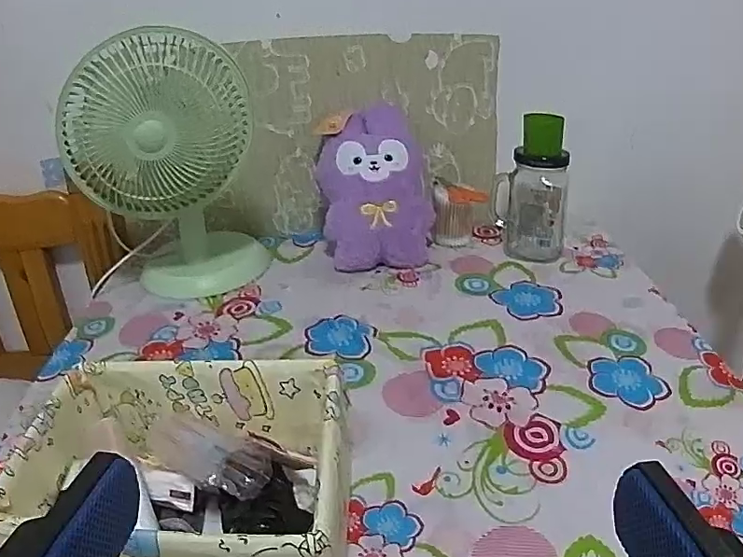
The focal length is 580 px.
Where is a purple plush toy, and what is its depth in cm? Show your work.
Pixel: (372, 190)
Edges: (323, 196), (426, 180)
Size in pixels = sqrt((426 - 323)^2 + (196 - 180)^2) = 104 px
Physical size ≈ 13.3 cm
Depth = focal length * physical size / size in pixels = 580 * 13.3 / 104 = 74.2 cm
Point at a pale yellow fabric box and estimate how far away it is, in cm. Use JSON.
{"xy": [218, 482], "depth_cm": 29.6}
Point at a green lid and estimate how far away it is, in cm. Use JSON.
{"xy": [543, 135], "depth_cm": 66.1}
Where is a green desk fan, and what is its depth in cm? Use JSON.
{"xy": [162, 164], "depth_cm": 55.5}
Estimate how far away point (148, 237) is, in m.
0.82
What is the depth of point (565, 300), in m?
0.63
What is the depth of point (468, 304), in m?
0.63
